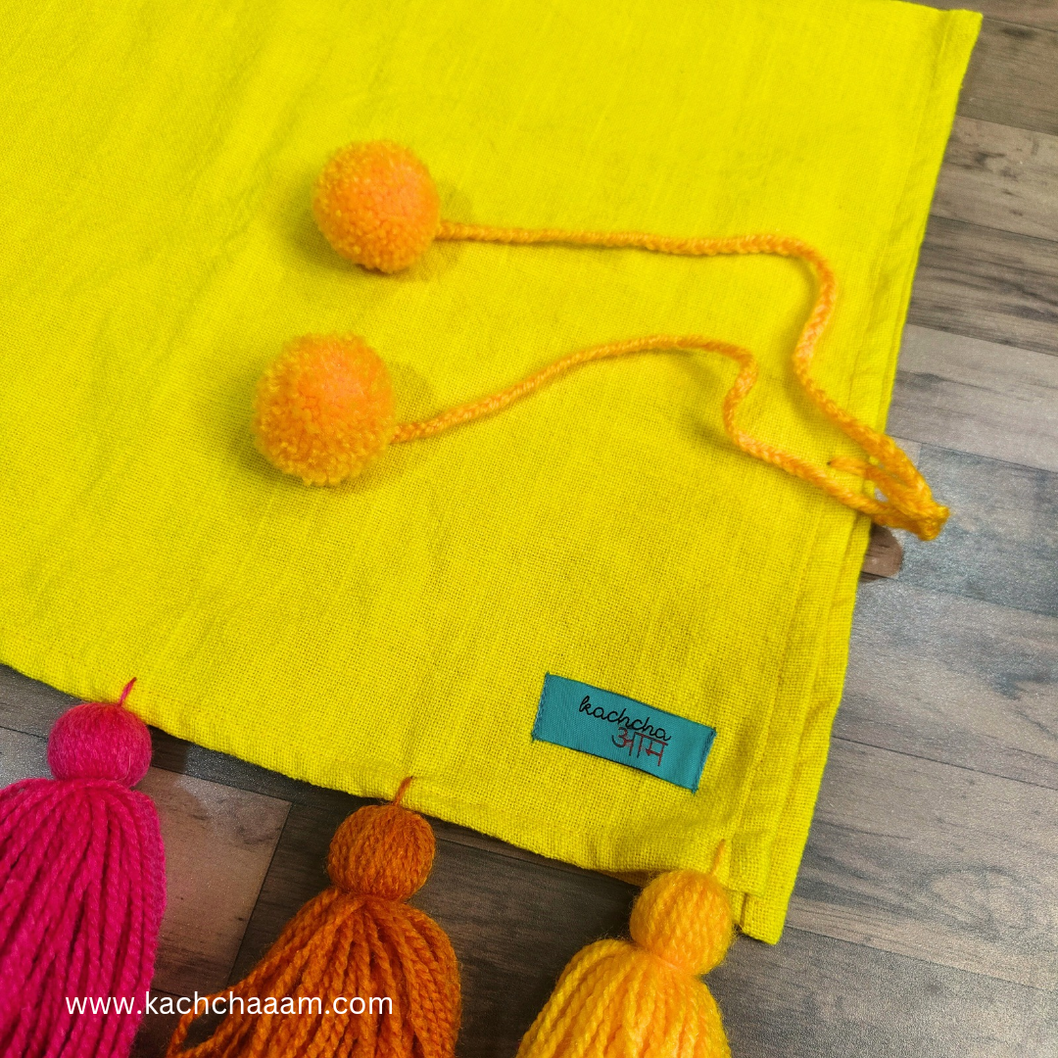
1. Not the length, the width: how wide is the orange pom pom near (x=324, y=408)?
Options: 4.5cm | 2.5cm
4.5cm
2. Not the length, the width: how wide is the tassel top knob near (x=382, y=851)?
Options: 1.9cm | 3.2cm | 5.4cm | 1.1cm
3.2cm
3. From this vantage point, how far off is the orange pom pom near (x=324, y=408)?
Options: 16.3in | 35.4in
16.3in
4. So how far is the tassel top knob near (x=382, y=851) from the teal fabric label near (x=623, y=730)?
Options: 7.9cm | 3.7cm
7.9cm
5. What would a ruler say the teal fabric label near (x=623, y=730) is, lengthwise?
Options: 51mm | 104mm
51mm
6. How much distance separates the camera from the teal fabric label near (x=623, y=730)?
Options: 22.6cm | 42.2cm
42.2cm
